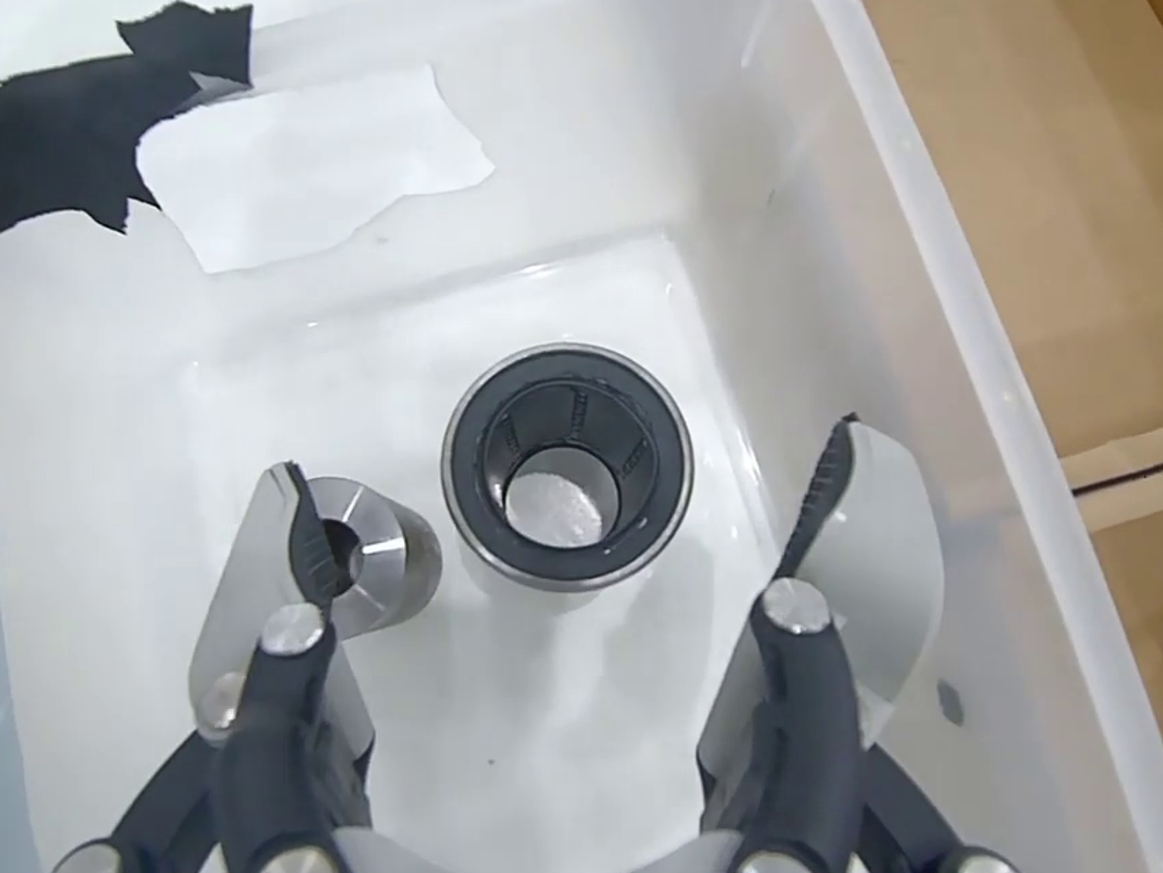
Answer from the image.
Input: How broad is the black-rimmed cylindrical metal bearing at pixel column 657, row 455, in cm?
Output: 5.1
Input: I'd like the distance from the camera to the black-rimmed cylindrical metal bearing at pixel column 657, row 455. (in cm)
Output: 13.2
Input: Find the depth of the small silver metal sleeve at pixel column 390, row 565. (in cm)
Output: 14.6
